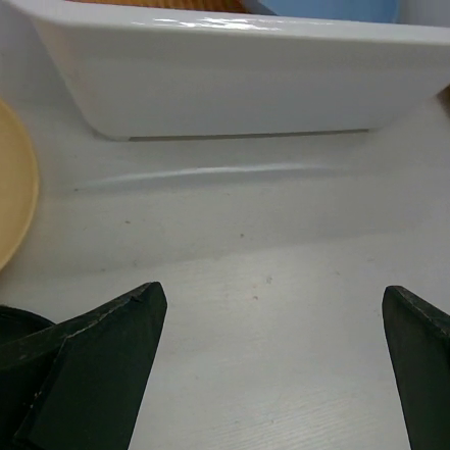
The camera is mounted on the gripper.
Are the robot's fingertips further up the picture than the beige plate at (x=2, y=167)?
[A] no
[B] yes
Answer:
[A] no
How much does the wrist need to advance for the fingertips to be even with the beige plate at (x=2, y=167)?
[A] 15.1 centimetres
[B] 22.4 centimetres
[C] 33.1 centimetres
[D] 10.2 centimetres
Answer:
[A] 15.1 centimetres
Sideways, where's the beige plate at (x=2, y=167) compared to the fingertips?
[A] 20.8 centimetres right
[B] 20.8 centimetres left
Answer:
[B] 20.8 centimetres left
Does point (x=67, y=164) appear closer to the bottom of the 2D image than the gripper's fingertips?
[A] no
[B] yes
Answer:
[A] no
